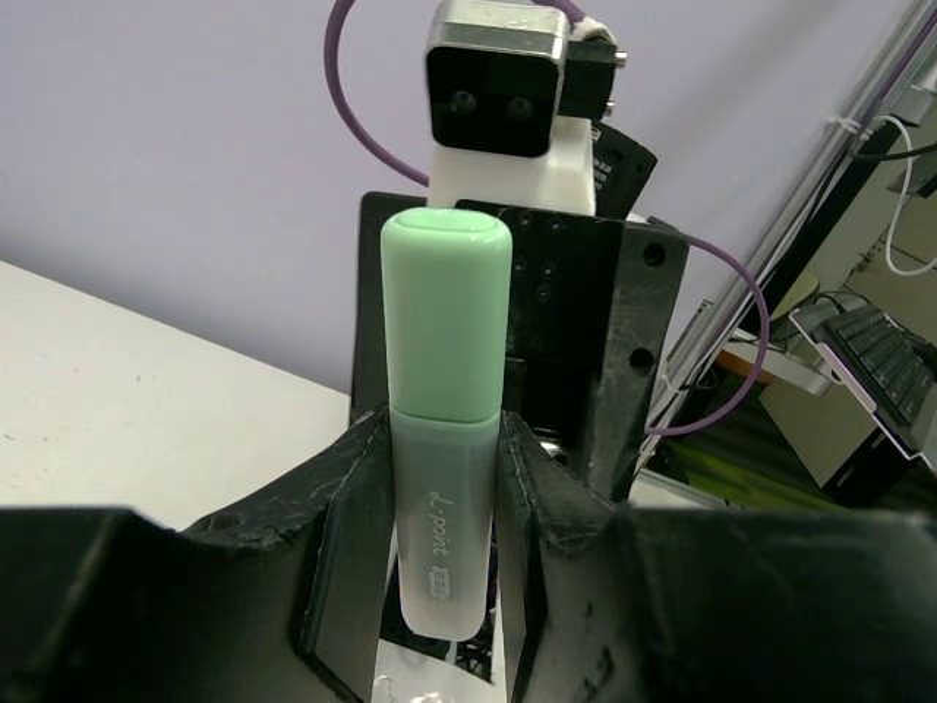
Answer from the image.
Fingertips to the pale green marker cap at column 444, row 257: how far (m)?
0.062 meters
